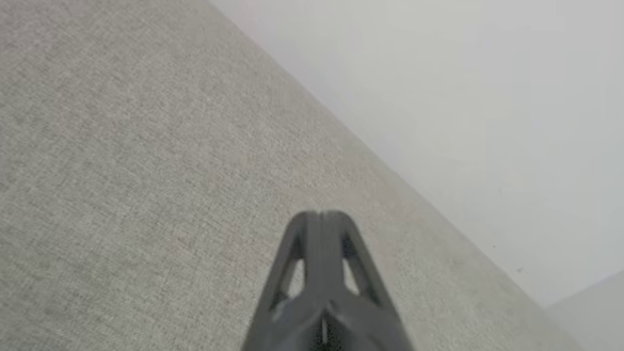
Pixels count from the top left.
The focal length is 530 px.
Where along the depth axis is the spot at (x=74, y=266), counting from the camera? Use centimeters. Roughly is fine.
18 cm
How far away from the viewer does the spot at (x=84, y=125) sit? Use centimeters. Roughly is fine.
22 cm
How far is it from the spot at (x=186, y=288) over to the spot at (x=255, y=212)? Use centimeters. Roughly is fine.
6 cm
Which is further into the scene, the spot at (x=255, y=212) or the spot at (x=186, y=288)?
the spot at (x=255, y=212)
What depth does the camera see the spot at (x=94, y=112) at? Use centimeters. Roughly is fine.
23 cm
Any idea how far the spot at (x=37, y=4) is from the spot at (x=94, y=112)? Use centimeters. Roughly is fine.
6 cm
